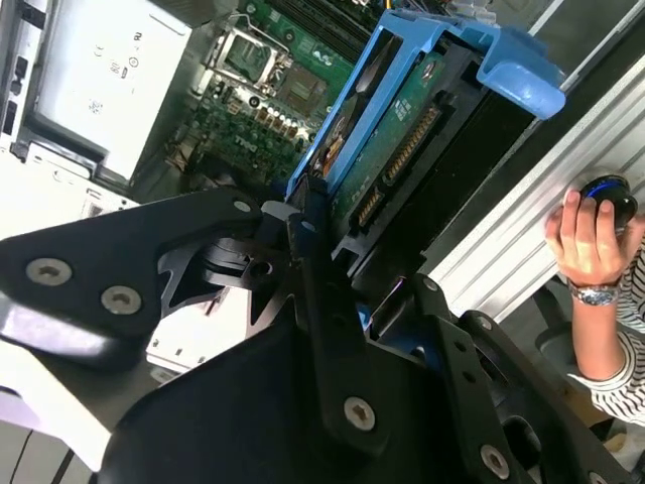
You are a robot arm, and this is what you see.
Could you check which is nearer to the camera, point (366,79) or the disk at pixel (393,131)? Closer: the disk at pixel (393,131)
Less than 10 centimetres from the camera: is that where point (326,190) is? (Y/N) N.
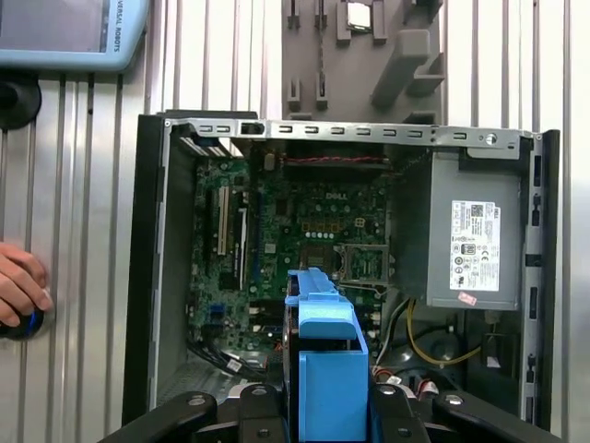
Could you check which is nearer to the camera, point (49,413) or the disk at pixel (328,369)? Closer: the disk at pixel (328,369)
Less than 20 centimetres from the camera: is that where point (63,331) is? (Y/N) N.
